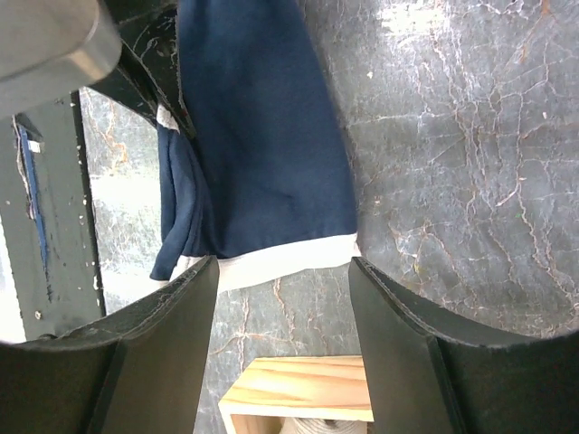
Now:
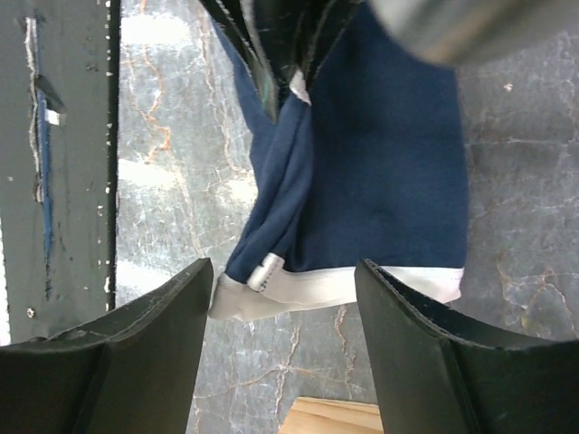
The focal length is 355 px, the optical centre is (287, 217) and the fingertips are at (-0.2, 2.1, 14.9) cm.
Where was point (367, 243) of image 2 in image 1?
[283, 225]
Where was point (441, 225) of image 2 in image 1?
[333, 201]
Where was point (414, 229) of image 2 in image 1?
[315, 207]
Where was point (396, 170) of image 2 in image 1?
[292, 161]
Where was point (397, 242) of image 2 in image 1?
[306, 220]
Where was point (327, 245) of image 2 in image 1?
[247, 232]
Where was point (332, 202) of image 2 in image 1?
[247, 195]
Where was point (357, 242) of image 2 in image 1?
[274, 226]
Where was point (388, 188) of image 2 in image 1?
[289, 176]
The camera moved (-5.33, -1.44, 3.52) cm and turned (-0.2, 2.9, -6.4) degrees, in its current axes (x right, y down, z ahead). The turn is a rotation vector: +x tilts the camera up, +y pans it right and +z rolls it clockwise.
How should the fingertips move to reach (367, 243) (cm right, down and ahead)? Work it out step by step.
Match in image 1: (283, 225)
Lens distortion: small
Corrected for the turn = (283, 225) rotated by (0.2, -2.9, 6.4) degrees = (264, 222)
Parallax in x = 264 - 367 = -103 px
Pixels from centre = 264 - 287 = -23 px
Depth = (focal length * move right - pixels from centre * move ahead) / parallax = (355 * (-5.33) - (-23) * 3.52) / (-103) = (-1892.15 - (-80.96)) / (-103) = -1811.19 / (-103) = 17.6 cm
Right of the camera = (x - centre x) * depth / focal length = (367 - 287) * 17.6 / 355 = 4.0 cm
Down from the camera = (y - centre y) * depth / focal length = (243 - 217) * 17.6 / 355 = 1.3 cm
Offset = (right, down, depth) - fingertips = (4.0, 1.3, 17.6) - (-0.2, 2.1, 14.9) = (4.2, -0.8, 2.7) cm
Is that point where the fingertips would close? no
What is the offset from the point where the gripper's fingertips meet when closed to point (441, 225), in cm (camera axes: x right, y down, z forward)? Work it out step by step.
Match in image 1: (333, 201)
Lens distortion: small
Corrected for the turn = (333, 201) rotated by (0.2, -2.9, 6.4) degrees = (316, 204)
Parallax in x = 316 - 441 = -125 px
Pixels from centre = 316 - 287 = 29 px
Depth = (focal length * move right - pixels from centre * move ahead) / parallax = (355 * (-5.33) - 29 * 3.52) / (-125) = (-1892.15 - 102.08) / (-125) = -1994.23 / (-125) = 16.0 cm
Right of the camera = (x - centre x) * depth / focal length = (441 - 287) * 16.0 / 355 = 6.9 cm
Down from the camera = (y - centre y) * depth / focal length = (225 - 217) * 16.0 / 355 = 0.4 cm
Offset = (right, down, depth) - fingertips = (6.9, 0.4, 16.0) - (-0.2, 2.1, 14.9) = (7.1, -1.7, 1.1) cm
Is that point where the fingertips would close? no
